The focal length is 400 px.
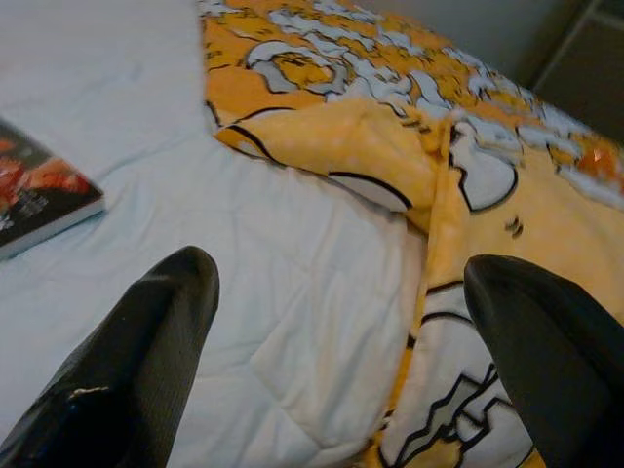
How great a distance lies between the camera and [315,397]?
28.2 centimetres

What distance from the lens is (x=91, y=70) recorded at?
0.468 metres

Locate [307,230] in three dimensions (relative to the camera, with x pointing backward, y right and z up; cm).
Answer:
(-35.8, -0.4, 0.1)

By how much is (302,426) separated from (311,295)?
94mm

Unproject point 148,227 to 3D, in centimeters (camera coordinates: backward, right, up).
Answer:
(-31.2, -13.0, 0.4)

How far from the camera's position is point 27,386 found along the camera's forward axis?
21.8 centimetres

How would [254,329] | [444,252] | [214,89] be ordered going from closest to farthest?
[254,329] → [444,252] → [214,89]

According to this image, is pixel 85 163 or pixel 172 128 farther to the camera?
pixel 172 128

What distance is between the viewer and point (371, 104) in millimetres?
459

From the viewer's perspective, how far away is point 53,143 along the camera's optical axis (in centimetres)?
34.9

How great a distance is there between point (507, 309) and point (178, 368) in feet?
0.226

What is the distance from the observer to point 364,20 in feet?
3.478

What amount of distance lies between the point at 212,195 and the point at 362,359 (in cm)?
19.2

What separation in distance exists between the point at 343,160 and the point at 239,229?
0.431 feet

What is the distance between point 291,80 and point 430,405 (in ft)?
1.524

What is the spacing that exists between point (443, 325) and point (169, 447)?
0.895 ft

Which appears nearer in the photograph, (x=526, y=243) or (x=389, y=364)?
(x=389, y=364)

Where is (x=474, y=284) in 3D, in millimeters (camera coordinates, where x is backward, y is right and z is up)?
(-100, 41, -13)

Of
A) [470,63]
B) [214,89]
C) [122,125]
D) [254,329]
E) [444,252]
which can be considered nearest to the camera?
[254,329]

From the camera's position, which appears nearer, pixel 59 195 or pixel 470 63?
pixel 59 195

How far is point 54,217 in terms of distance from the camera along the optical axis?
0.901 ft

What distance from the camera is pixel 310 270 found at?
329 mm

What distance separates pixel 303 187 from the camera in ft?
1.311
